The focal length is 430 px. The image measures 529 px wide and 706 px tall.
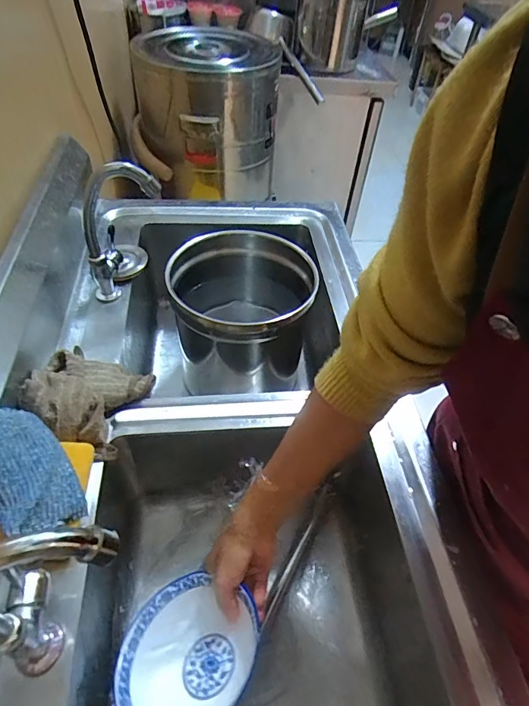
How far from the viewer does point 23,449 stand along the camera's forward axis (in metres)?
0.396

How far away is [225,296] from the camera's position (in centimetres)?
81.1

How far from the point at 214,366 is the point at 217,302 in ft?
0.388

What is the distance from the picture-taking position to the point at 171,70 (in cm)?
114.7

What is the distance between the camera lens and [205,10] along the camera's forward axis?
1469 mm

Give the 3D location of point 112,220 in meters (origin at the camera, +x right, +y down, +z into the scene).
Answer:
(-0.279, -0.243, 0.808)

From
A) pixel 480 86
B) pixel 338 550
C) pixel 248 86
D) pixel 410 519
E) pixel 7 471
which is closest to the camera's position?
pixel 480 86

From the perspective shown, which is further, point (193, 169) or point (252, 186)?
point (252, 186)

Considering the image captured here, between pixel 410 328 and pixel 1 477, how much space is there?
1.190 ft

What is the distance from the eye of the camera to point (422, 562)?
1.413ft

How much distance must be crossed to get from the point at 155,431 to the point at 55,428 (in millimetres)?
107

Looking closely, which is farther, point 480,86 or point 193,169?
point 193,169

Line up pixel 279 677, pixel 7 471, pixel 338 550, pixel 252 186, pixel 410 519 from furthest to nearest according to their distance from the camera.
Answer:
1. pixel 252 186
2. pixel 338 550
3. pixel 279 677
4. pixel 410 519
5. pixel 7 471

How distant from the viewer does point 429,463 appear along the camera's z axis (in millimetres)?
490

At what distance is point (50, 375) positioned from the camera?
490mm

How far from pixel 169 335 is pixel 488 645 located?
70.0 centimetres

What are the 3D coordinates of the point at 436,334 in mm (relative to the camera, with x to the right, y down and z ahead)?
(119, -12, 298)

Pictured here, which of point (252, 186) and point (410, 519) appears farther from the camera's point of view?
point (252, 186)

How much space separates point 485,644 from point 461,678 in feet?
0.120

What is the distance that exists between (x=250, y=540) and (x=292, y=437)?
12.4 cm

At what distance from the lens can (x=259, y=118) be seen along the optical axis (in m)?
1.138

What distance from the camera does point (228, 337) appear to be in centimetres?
62.2

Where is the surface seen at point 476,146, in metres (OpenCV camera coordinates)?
(0.095, -0.093, 0.197)
